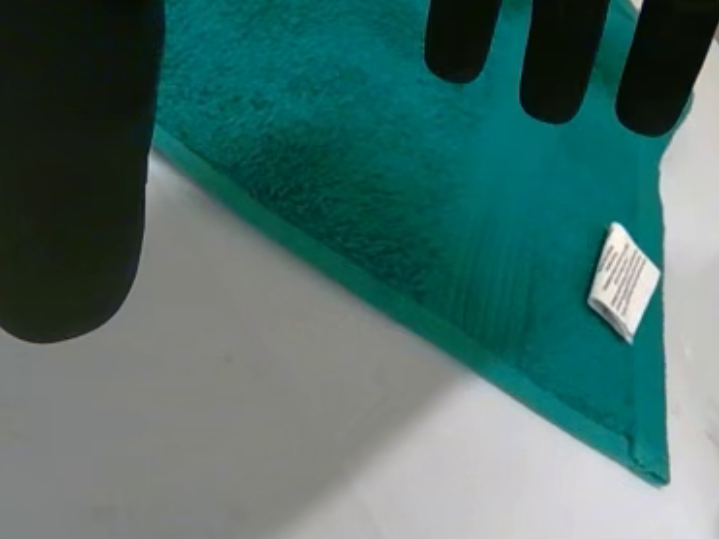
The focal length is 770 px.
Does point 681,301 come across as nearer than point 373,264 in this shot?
No

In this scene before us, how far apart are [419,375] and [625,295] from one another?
11.4 centimetres

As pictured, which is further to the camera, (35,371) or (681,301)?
(681,301)

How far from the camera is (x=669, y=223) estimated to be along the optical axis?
0.34 meters

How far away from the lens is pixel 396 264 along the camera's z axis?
21.6cm

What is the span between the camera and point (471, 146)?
263 mm

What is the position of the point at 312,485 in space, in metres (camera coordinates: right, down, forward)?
(-0.010, 0.047, 0.168)

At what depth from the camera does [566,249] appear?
27.2cm

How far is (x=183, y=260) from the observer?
0.17 metres

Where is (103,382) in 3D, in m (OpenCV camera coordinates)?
(-0.049, 0.022, 0.155)

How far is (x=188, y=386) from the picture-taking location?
0.16 m

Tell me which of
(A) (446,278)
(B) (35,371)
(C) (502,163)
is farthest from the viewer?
(C) (502,163)

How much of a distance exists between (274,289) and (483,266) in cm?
8.0

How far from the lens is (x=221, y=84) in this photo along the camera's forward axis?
0.689ft

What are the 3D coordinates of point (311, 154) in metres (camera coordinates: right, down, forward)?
(-0.013, -0.032, 0.216)

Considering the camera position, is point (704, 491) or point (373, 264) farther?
point (704, 491)

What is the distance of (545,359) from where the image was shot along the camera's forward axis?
23.6cm

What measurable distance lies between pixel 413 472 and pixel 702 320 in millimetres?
185

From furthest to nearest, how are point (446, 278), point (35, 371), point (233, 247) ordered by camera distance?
1. point (446, 278)
2. point (233, 247)
3. point (35, 371)

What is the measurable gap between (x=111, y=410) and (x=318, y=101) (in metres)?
0.11

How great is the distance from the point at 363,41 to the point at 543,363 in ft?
0.39

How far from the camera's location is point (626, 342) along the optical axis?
26.8 centimetres

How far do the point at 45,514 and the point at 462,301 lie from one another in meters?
0.12
